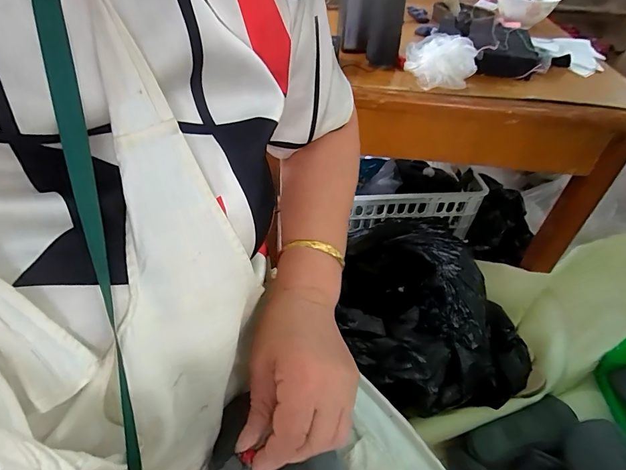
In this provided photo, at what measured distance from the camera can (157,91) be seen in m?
0.16

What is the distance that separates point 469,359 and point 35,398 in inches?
23.46

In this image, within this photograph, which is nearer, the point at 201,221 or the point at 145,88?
the point at 145,88

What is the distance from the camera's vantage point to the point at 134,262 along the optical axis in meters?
0.19

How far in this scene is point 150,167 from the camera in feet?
0.57

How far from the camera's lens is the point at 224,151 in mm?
207

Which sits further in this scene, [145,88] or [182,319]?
[182,319]

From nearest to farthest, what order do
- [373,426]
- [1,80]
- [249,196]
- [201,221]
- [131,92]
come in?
[1,80], [131,92], [201,221], [249,196], [373,426]

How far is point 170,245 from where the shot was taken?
0.19 m

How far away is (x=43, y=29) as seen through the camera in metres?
0.13

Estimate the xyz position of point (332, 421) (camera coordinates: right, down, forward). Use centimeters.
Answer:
(1.3, 12.5, 25.7)

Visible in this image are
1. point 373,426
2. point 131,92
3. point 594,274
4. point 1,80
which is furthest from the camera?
point 594,274

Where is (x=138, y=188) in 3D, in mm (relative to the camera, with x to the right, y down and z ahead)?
(-79, -21, 172)

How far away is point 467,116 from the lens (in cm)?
55.6

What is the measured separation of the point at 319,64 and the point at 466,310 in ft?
1.56

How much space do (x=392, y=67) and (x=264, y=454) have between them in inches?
21.57

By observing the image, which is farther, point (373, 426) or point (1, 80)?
point (373, 426)

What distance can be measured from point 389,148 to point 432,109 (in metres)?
0.09

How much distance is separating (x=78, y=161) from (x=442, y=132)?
1.730 ft

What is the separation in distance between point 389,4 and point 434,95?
15.2 cm

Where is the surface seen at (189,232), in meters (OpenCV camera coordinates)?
(-0.064, -0.001, 0.197)

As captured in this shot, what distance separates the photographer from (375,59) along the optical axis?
22.77 inches

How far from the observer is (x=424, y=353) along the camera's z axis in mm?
560
